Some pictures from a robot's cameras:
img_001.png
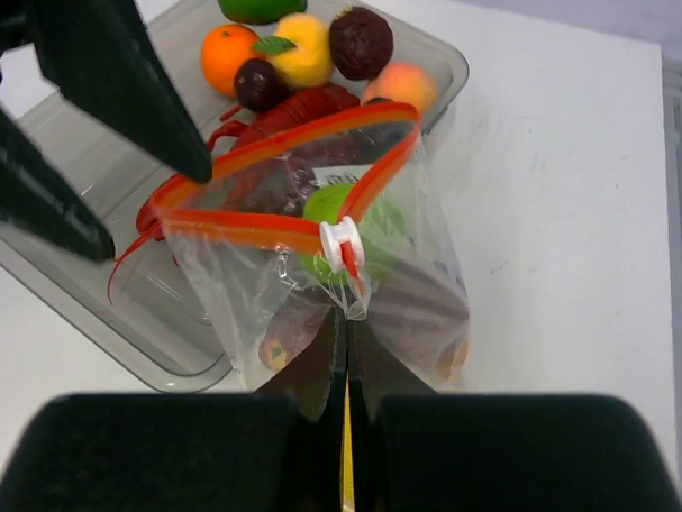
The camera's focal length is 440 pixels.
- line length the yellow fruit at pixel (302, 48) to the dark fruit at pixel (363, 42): 6.7 cm
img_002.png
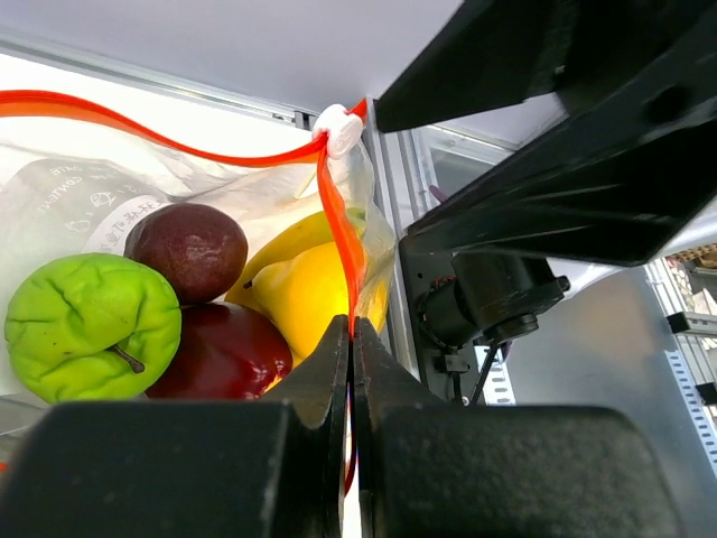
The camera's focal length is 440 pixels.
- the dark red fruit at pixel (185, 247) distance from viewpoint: 22.0 cm
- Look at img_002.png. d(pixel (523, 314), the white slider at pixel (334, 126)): 26.5 cm
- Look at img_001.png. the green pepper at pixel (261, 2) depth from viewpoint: 45.9 cm
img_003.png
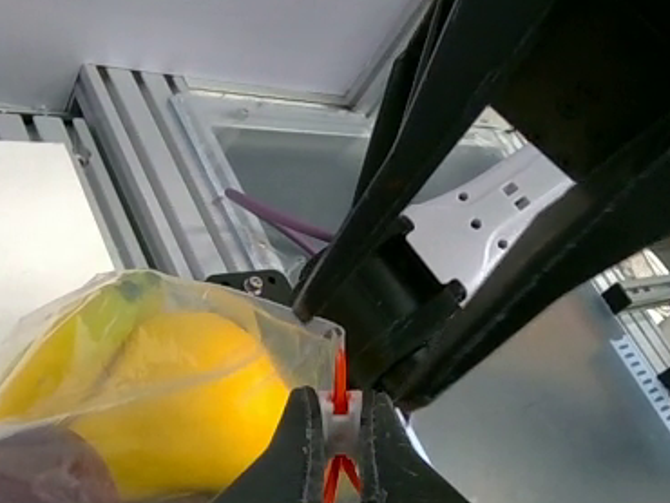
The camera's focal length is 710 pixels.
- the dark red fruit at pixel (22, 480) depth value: 21.2 cm
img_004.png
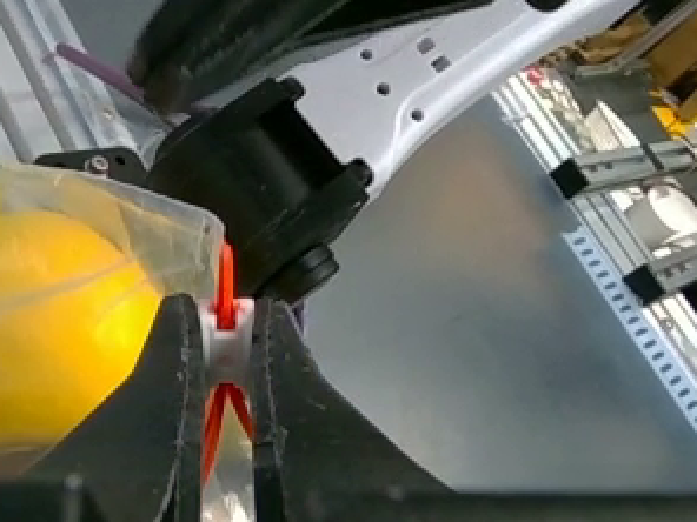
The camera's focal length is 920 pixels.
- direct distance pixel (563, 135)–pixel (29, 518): 90.4 cm
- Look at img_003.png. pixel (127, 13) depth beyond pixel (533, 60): 42.8 cm
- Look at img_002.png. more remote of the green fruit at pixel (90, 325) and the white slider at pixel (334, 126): the green fruit
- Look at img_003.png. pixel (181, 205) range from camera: 53.9 cm
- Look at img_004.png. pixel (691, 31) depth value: 361.3 cm
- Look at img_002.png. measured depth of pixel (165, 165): 40.3 cm
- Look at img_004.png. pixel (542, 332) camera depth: 69.7 cm
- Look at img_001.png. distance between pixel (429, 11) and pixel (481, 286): 41.2 cm
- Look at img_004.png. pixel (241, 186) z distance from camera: 36.9 cm
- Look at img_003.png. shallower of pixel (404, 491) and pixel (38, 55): pixel (404, 491)
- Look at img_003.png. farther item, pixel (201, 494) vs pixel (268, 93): pixel (268, 93)
